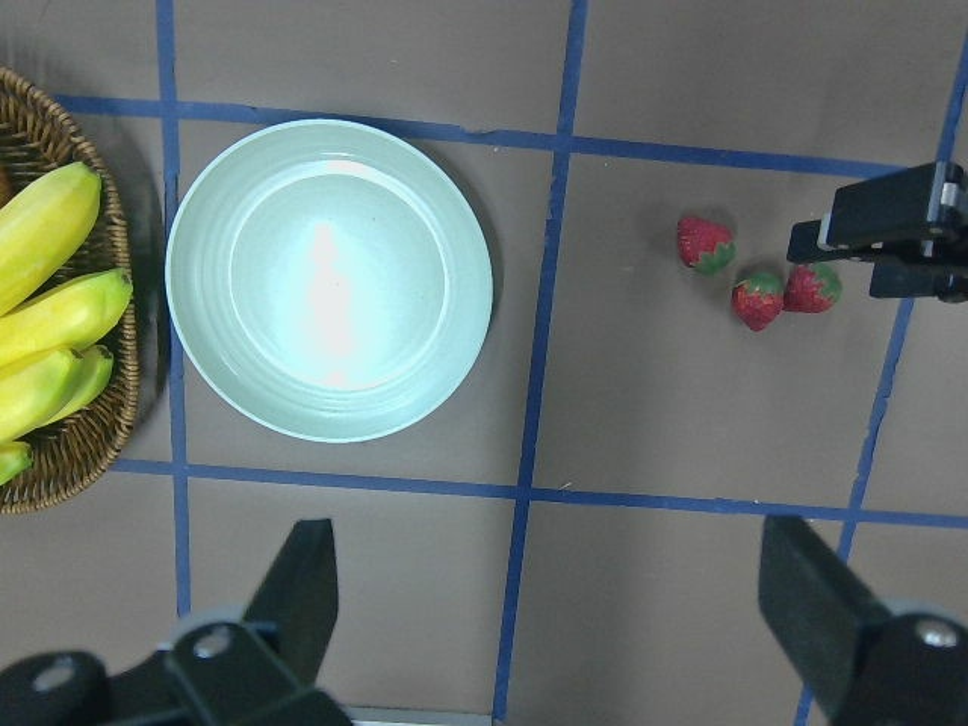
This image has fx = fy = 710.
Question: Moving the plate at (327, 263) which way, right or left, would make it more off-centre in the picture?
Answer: left

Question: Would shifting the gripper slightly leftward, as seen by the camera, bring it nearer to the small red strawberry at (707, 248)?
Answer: no

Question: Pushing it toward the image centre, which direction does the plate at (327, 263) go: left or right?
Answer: right

